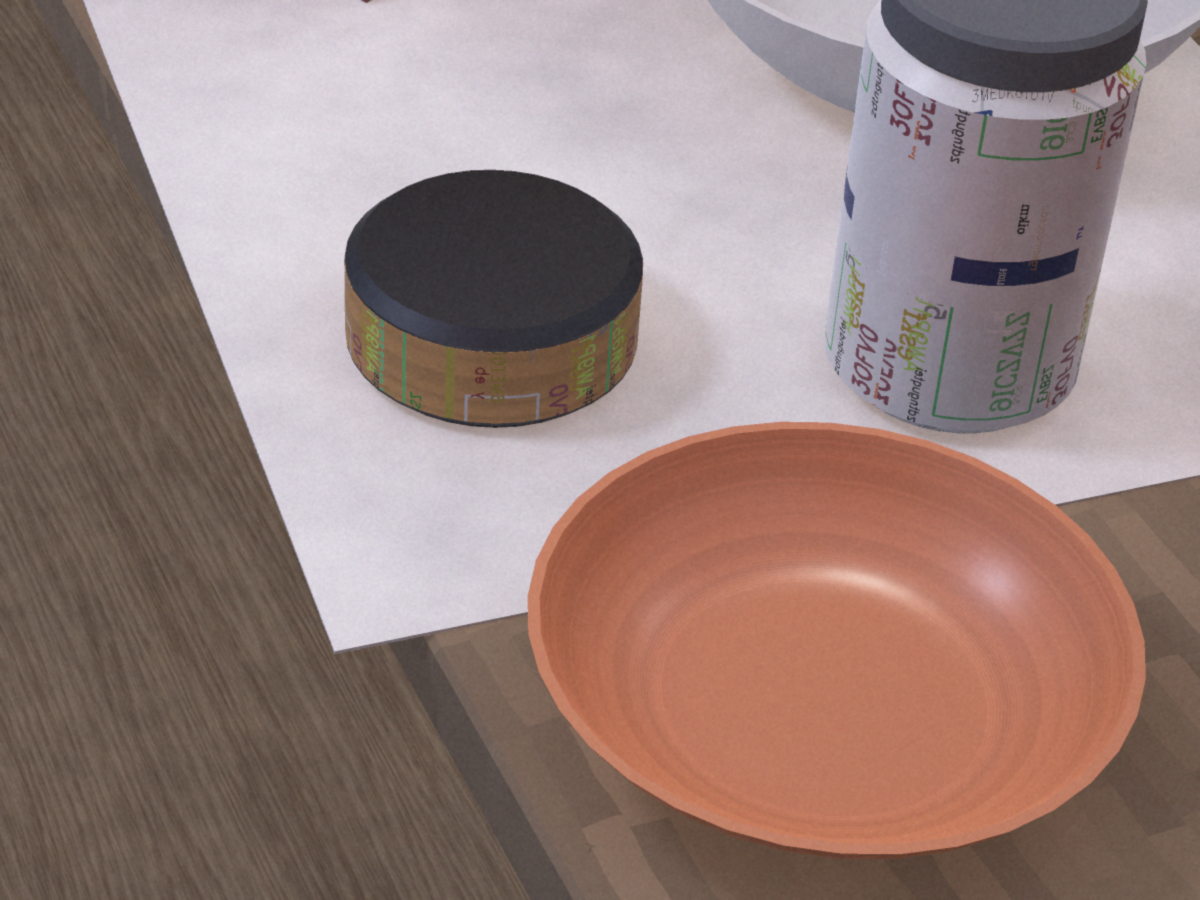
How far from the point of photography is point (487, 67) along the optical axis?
2.894 ft

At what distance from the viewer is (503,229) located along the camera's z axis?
751mm

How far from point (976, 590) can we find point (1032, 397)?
0.258 feet

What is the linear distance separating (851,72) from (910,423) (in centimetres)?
12.7

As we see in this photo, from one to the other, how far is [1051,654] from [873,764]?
0.06 m

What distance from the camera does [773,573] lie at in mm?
690

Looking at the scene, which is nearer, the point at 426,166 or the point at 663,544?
the point at 663,544

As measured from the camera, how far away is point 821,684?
2.171 feet

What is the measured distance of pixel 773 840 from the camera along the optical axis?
1.924 feet

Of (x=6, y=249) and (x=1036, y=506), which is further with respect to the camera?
(x=6, y=249)

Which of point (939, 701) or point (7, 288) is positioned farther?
point (7, 288)

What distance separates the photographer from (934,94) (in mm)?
677

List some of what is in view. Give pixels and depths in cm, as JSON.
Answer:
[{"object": "can", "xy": [492, 298], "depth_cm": 72.6}]

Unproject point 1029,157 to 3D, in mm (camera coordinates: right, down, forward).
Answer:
(111, -76, 680)

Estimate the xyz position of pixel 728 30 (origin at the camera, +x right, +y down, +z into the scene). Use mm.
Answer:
(44, -145, 909)

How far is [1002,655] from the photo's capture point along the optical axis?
66.9cm

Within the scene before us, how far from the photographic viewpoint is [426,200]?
0.76 m

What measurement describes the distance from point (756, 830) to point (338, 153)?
33.0 centimetres
